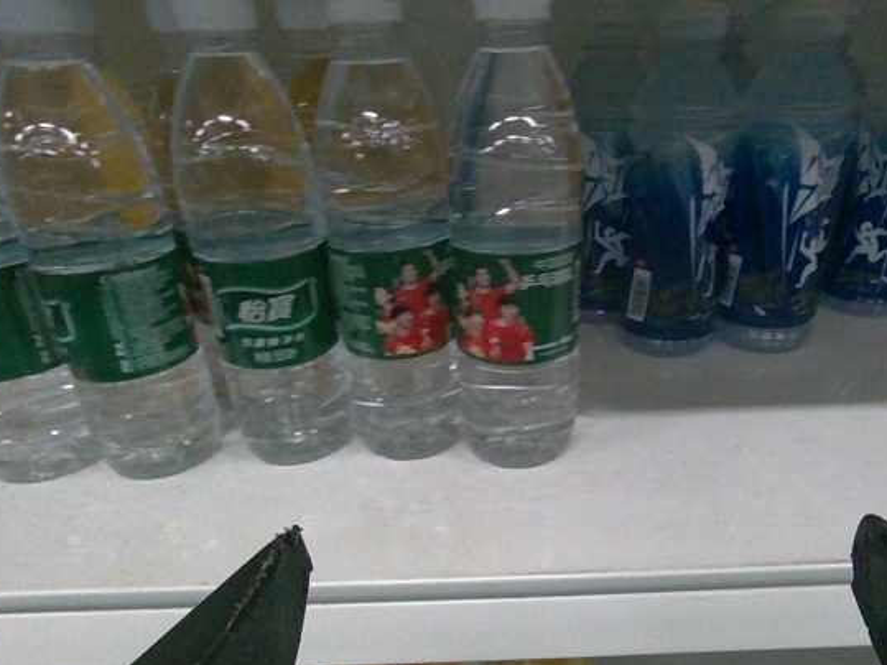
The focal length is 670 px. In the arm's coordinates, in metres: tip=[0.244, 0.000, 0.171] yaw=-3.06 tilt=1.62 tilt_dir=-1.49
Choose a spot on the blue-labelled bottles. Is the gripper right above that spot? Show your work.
Blue-labelled bottles: at (749, 216)
Spot straight below the gripper: below the picture
Offset right in the picture ≈ 0.146 m
Offset up in the picture ≈ 0.367 m
Picture right, in the arm's axes = (cos(yaw), sin(yaw)) = (cos(-3.06), sin(-3.06)) = (-0.997, -0.082)
Picture up, in the arm's axes = (-sin(yaw), cos(yaw)) = (0.082, -0.997)
Move = offset right * picture right + offset up * picture up = 0.146 * (-0.997, -0.082) + 0.367 * (0.082, -0.997) = (-0.115, -0.378) m
Target = tip + move = (0.244, 0.000) + (-0.115, -0.378) = (0.129, -0.378) m
Length of the move = sqrt((-0.115)^2 + (-0.378)^2) = 0.395 m
Lined up (within 0.02 m)? 0.395 >= 0.02, so no
